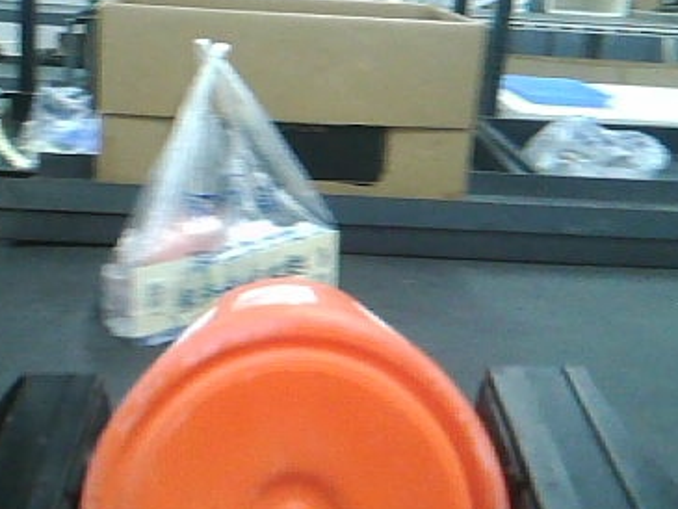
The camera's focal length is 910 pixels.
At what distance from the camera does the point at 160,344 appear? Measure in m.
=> Estimated at 0.832 metres.
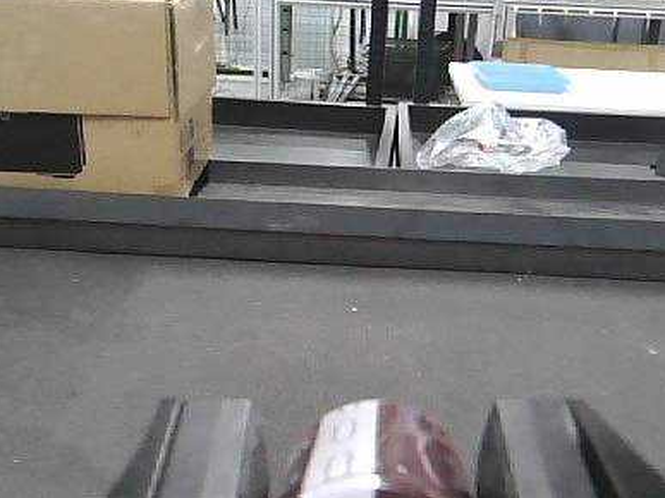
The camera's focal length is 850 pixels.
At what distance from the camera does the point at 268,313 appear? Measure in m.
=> Estimated at 0.872 metres.
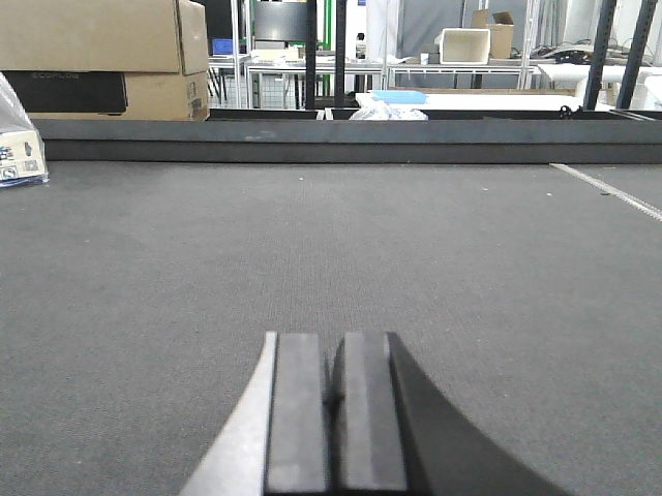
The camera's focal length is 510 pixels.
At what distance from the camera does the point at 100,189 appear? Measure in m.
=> Estimated at 0.794 metres.
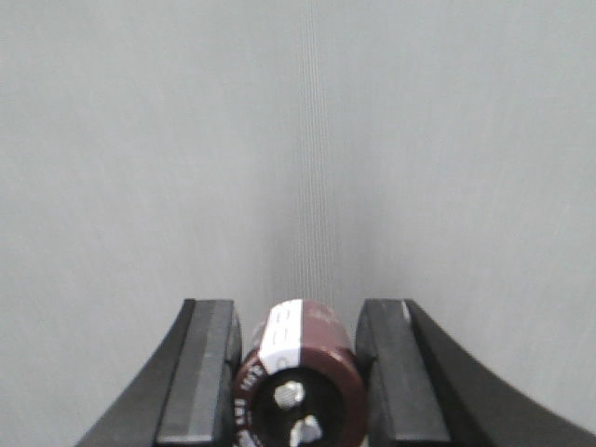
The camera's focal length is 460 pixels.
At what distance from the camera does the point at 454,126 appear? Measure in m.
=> Estimated at 0.367 metres.
